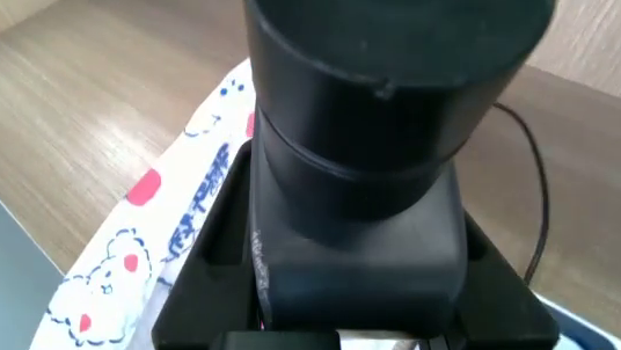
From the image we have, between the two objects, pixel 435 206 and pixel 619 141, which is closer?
pixel 435 206

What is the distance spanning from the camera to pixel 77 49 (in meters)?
0.51

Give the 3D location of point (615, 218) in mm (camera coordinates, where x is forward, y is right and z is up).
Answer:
(365, 283, -40)

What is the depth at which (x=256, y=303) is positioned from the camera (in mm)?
79

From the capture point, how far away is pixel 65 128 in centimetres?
42.1

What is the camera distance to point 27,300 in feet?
3.22

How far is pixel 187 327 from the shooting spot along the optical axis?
0.234 feet

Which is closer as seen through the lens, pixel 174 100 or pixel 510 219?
pixel 510 219

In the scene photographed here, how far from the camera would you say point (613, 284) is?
0.33 m

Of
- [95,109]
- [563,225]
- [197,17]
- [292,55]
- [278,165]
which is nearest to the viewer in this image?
[292,55]

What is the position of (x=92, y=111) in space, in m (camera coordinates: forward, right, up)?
(0.436, -0.260, 0.075)

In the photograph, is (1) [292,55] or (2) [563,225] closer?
(1) [292,55]

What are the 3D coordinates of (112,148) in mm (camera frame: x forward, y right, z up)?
(402, -216, 29)

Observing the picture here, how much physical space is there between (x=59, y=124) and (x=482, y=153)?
47.4 cm

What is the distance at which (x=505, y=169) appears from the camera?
396 millimetres

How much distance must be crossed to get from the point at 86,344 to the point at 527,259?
341mm

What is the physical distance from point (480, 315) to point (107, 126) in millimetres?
443

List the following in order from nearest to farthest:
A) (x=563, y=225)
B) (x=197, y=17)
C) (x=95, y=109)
(x=563, y=225) < (x=95, y=109) < (x=197, y=17)

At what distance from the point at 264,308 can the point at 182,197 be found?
21.8 centimetres

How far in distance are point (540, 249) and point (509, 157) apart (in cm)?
10.6

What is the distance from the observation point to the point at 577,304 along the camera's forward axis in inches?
12.37

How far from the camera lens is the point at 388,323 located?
2.90 inches

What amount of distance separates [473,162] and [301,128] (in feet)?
1.26
